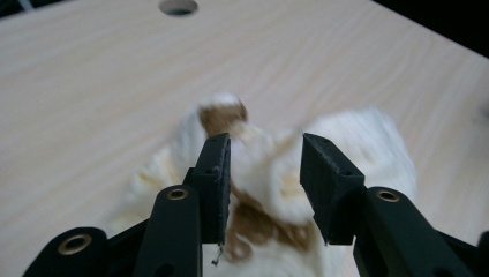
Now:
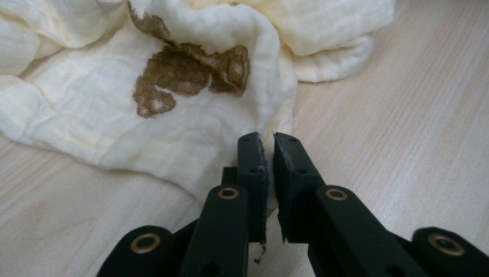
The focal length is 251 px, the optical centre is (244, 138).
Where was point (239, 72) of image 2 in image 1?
[301, 234]
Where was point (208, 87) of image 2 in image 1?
[274, 237]
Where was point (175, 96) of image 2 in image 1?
[250, 242]
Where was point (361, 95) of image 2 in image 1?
hidden
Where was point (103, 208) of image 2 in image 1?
out of view
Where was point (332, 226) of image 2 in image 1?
on the gripper
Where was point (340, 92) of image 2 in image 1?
hidden
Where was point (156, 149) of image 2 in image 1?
out of view
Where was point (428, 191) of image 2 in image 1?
out of view
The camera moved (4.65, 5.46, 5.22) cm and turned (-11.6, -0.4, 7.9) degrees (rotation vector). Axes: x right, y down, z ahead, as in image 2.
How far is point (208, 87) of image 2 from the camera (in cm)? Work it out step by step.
Match in image 1: (274, 237)
Lens distortion: small
Without the rotation = (274, 237) rotated by (11.6, 0.4, -7.9) degrees = (283, 177)
Shift in y = 177 - 87 = 90 px
Pixels from centre = 177 - 138 = 39 px
Depth = (focal length · move down - pixels from centre · move ahead) / shift = (251 · 5.46 - 39 · 5.22) / 90 = (1370.46 - 203.58) / 90 = 1166.88 / 90 = 13.0 cm
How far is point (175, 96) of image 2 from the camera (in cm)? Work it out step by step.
Match in image 1: (250, 242)
Lens distortion: small
Without the rotation = (250, 242) rotated by (11.6, 0.4, -7.9) degrees = (261, 185)
Shift in y = 185 - 96 = 89 px
Pixels from centre = 185 - 138 = 47 px
Depth = (focal length · move down - pixels from centre · move ahead) / shift = (251 · 5.46 - 47 · 5.22) / 89 = (1370.46 - 245.34) / 89 = 1125.12 / 89 = 12.6 cm
